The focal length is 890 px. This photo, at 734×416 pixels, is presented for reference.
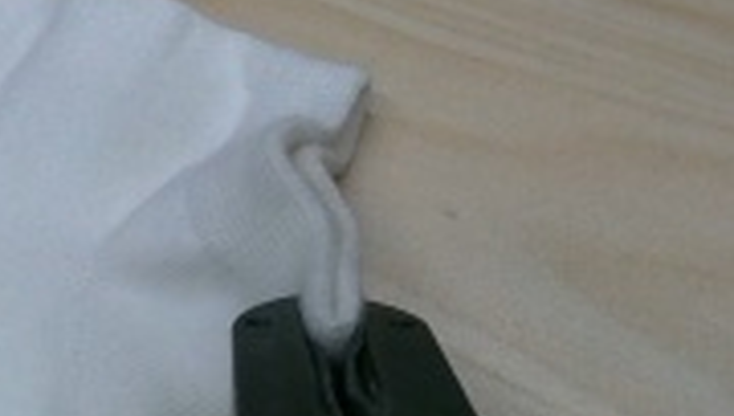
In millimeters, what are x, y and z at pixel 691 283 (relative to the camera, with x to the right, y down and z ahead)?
(43, 11, 126)

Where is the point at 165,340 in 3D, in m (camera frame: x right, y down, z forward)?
(-0.023, 0.015, 0.098)

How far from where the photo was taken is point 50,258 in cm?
10.8

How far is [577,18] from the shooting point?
153mm

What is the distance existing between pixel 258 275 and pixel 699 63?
82 millimetres

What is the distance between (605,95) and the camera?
0.144 meters

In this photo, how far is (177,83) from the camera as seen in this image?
0.127m

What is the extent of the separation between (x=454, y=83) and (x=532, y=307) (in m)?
0.041

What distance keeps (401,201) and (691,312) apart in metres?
0.042

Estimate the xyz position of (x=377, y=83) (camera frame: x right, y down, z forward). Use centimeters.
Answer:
(0.1, -1.9, 14.5)

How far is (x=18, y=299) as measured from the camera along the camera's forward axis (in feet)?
0.341

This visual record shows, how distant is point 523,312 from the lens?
0.403ft

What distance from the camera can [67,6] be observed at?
5.51 inches

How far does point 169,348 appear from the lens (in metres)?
0.097

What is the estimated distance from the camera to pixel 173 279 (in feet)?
0.343

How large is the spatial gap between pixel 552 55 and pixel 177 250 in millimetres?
73

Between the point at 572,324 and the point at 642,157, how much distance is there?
0.030 metres

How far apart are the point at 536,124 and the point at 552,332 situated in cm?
3.5
